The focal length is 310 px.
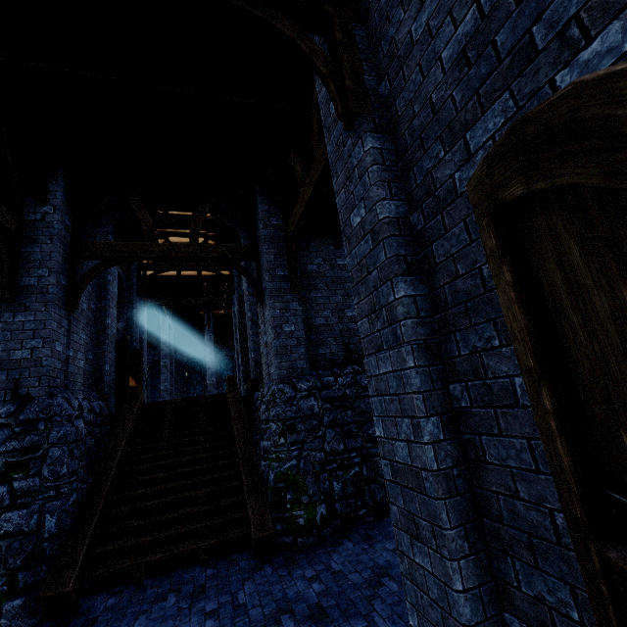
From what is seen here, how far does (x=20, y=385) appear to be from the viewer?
584cm

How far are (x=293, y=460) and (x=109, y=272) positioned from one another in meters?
8.69

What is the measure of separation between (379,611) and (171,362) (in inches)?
981

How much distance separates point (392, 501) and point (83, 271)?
8.97 m

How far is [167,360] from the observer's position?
21.9 metres

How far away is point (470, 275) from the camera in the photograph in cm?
225

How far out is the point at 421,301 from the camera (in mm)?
2631

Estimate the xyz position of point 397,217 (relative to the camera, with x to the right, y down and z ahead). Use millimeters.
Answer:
(751, -857, 2812)

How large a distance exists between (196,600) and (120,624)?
3.27 ft

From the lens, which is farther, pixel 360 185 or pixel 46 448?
pixel 46 448

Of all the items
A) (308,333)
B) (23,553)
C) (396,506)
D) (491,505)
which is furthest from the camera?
(308,333)

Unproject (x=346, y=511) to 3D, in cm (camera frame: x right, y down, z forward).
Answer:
(68, 412, 652)

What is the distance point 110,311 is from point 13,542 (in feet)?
22.2

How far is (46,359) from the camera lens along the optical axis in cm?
607

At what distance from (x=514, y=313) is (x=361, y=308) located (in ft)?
6.75

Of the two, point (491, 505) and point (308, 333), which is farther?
point (308, 333)

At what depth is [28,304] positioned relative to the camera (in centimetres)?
624

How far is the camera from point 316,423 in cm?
699

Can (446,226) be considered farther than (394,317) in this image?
No

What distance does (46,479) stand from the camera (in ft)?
17.8

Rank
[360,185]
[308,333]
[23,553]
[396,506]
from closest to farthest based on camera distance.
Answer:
[396,506]
[360,185]
[23,553]
[308,333]

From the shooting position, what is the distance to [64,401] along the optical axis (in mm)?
6215

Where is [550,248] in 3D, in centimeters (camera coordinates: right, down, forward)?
(77, -21, 102)
